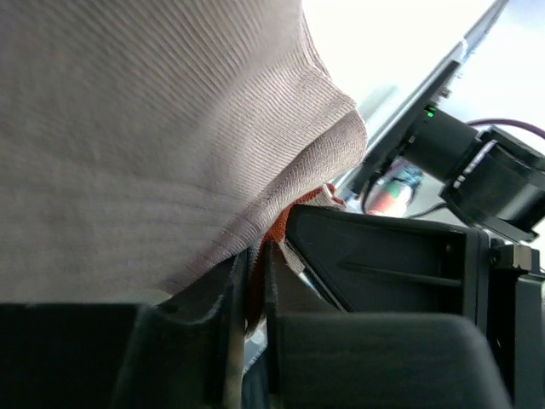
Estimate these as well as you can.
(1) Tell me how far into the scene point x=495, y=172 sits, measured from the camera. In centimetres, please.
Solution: approximately 29.9 centimetres
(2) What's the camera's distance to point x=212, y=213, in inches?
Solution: approximately 4.2 inches
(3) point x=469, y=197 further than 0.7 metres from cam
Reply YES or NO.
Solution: NO
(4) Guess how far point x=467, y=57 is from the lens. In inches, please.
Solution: approximately 19.7 inches
